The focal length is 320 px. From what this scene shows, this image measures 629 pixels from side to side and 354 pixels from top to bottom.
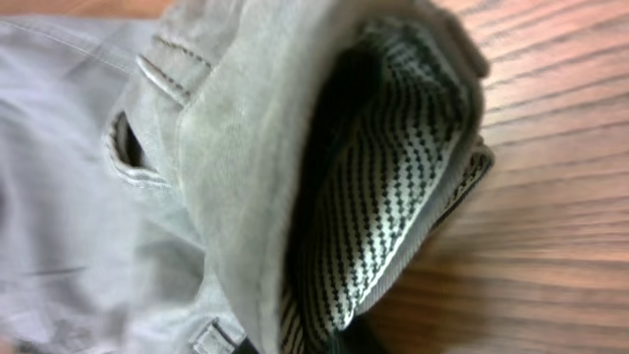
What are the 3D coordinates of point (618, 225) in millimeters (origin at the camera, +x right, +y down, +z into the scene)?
(130, 21, 134)

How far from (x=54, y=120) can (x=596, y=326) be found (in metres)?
0.429

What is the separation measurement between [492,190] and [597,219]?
0.136 ft

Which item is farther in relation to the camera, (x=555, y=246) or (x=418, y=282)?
(x=418, y=282)

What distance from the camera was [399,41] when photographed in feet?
0.255

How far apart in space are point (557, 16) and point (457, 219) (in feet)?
0.334

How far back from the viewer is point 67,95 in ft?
0.993

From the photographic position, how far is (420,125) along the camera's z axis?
82 mm

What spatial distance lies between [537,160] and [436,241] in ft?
0.196

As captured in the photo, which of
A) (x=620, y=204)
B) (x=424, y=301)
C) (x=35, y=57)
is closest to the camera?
(x=620, y=204)

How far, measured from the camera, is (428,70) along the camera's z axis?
78 mm

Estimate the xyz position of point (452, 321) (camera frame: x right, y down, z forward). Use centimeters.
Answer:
(7.2, 7.5, 16.3)

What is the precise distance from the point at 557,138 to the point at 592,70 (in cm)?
3.1

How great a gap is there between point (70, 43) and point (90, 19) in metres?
0.040

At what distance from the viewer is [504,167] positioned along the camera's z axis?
5.94 inches

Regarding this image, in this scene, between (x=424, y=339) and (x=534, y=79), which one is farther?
(x=424, y=339)

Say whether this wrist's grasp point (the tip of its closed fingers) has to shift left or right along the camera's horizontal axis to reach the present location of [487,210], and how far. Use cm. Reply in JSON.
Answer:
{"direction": "right", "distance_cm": 8.6}

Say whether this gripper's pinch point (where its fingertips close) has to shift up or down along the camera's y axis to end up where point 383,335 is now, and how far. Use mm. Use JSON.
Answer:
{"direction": "down", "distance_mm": 55}

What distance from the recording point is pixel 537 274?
147 mm

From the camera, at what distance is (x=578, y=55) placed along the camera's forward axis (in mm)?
138

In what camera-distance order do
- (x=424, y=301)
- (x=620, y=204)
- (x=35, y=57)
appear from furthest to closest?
(x=35, y=57), (x=424, y=301), (x=620, y=204)

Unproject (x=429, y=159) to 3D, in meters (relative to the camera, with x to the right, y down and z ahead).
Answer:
(0.031, -0.004, 0.083)

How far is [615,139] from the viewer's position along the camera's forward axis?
0.134m

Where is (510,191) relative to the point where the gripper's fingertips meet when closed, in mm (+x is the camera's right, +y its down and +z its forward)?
(95, -27, 56)

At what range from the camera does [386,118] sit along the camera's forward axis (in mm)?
87

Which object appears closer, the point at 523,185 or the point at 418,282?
the point at 523,185

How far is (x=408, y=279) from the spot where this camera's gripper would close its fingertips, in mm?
95
